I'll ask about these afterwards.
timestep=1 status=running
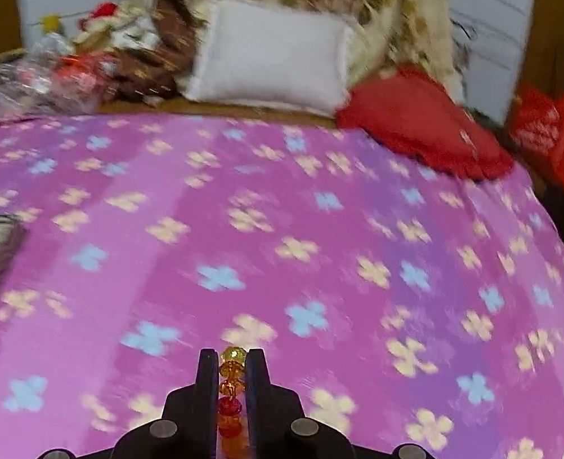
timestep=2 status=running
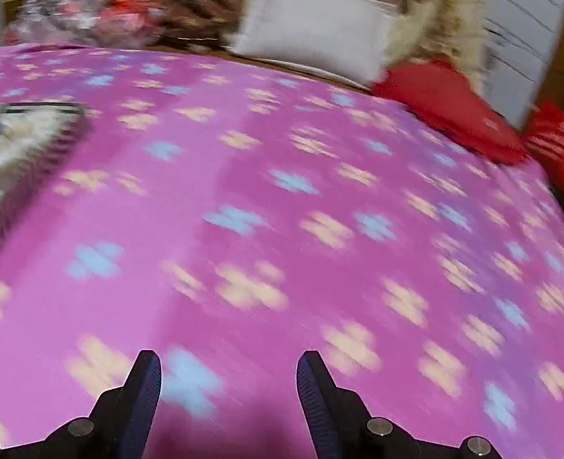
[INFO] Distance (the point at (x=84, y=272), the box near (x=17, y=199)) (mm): 103
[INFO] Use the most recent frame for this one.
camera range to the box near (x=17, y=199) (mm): 234
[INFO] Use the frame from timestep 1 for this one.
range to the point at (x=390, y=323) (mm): 325
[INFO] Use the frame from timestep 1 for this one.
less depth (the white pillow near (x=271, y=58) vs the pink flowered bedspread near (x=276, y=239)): pink flowered bedspread
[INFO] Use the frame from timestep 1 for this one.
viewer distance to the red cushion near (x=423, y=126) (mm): 671
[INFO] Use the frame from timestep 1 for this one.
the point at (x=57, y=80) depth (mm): 737
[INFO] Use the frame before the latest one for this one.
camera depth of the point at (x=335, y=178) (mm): 529
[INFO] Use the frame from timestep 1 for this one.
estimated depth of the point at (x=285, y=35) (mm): 855
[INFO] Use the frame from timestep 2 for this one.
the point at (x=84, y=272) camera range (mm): 220
